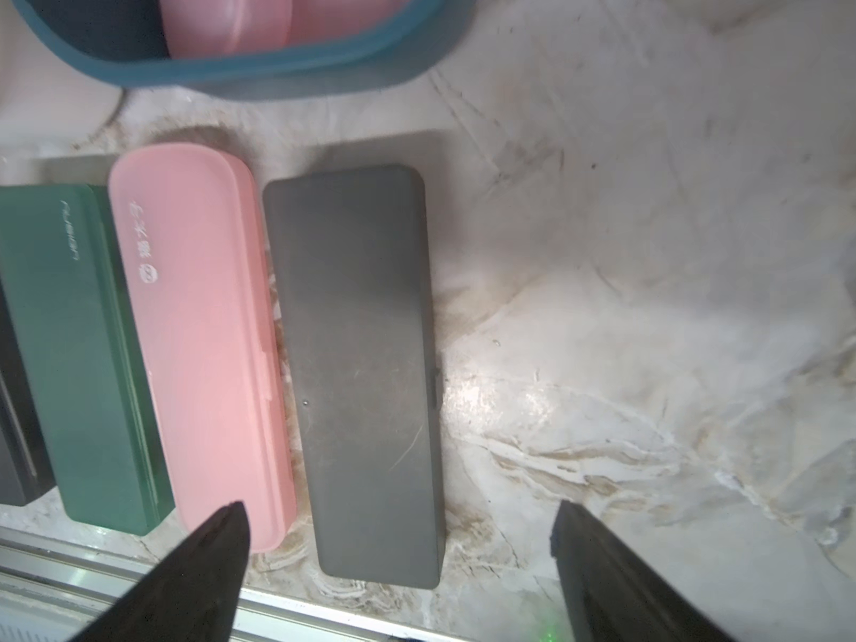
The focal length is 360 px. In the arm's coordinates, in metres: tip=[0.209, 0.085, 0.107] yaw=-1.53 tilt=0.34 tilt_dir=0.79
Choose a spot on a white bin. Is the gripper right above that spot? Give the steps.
White bin: at (23, 99)
Where the gripper would land: (448, 384)
Error right in the picture: about -0.166 m
Error up in the picture: about 0.119 m
Picture right, in the arm's axes = (cos(yaw), sin(yaw)) = (cos(-1.53), sin(-1.53)) = (0.041, -0.999)
Picture up, in the arm's axes = (-sin(yaw), cos(yaw)) = (0.999, 0.041)
Move = error right * picture right + error up * picture up = -0.166 * (0.041, -0.999) + 0.119 * (0.999, 0.041) = (0.112, 0.171) m
Goal = tip + move = (0.209, 0.085) + (0.112, 0.171) = (0.321, 0.256) m
Length of the move = sqrt(0.112^2 + 0.171^2) = 0.204 m
Lined up (within 0.02 m)? 0.204 >= 0.02, so no
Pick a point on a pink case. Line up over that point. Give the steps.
Pink case: at (183, 190)
Where the gripper would land: (448, 384)
Error right in the picture: about -0.127 m
Error up in the picture: about 0.089 m
Picture right, in the arm's axes = (cos(yaw), sin(yaw)) = (cos(-1.53), sin(-1.53)) = (0.041, -0.999)
Picture up, in the arm's axes = (-sin(yaw), cos(yaw)) = (0.999, 0.041)
Move = error right * picture right + error up * picture up = -0.127 * (0.041, -0.999) + 0.089 * (0.999, 0.041) = (0.084, 0.131) m
Goal = tip + move = (0.209, 0.085) + (0.084, 0.131) = (0.293, 0.216) m
Length of the move = sqrt(0.084^2 + 0.131^2) = 0.156 m
Lined up before moving (within 0.02 m)? 0.156 >= 0.02, so no
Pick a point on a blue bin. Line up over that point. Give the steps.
Blue bin: at (105, 36)
Where the gripper would land: (448, 384)
Error right in the picture: about -0.135 m
Error up in the picture: about 0.142 m
Picture right, in the arm's axes = (cos(yaw), sin(yaw)) = (cos(-1.53), sin(-1.53)) = (0.041, -0.999)
Picture up, in the arm's axes = (-sin(yaw), cos(yaw)) = (0.999, 0.041)
Move = error right * picture right + error up * picture up = -0.135 * (0.041, -0.999) + 0.142 * (0.999, 0.041) = (0.136, 0.141) m
Goal = tip + move = (0.209, 0.085) + (0.136, 0.141) = (0.345, 0.226) m
Length of the move = sqrt(0.136^2 + 0.141^2) = 0.196 m
Lined up before moving (within 0.02 m)? 0.196 >= 0.02, so no
